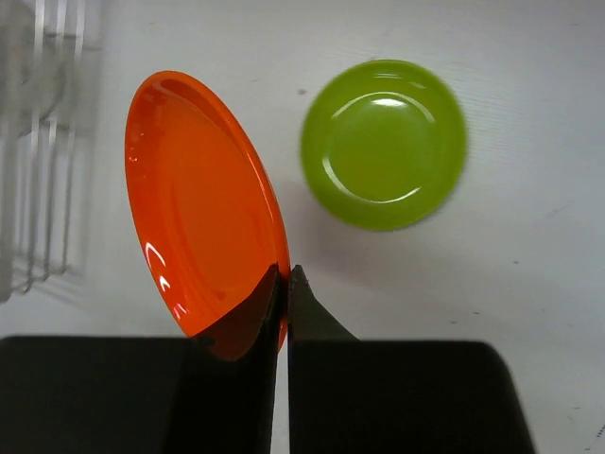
How wide is the lime-green plate @ (383, 142), so I know how far to open the claw? Reply in plain English.
Answer:
The real-world width of the lime-green plate @ (383, 142) is close to 15.2 centimeters.
What's farther from the viewpoint: the red-orange plate @ (203, 203) or the lime-green plate @ (383, 142)? Reply in plain English.
Answer:
Comparing the red-orange plate @ (203, 203) with the lime-green plate @ (383, 142), the object at greater depth is the lime-green plate.
